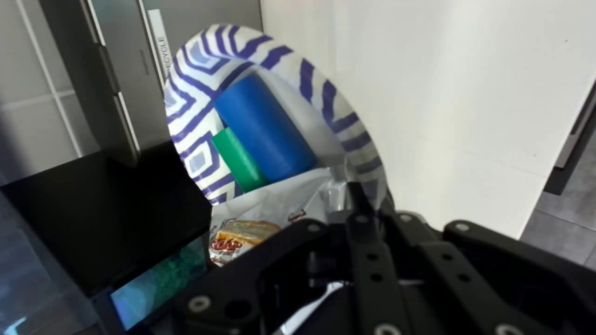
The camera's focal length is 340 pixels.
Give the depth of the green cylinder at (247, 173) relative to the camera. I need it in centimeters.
21.2 cm
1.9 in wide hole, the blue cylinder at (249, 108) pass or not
Yes
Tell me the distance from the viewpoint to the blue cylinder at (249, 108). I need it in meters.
0.183 m
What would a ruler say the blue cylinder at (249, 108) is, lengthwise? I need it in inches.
2.3 in
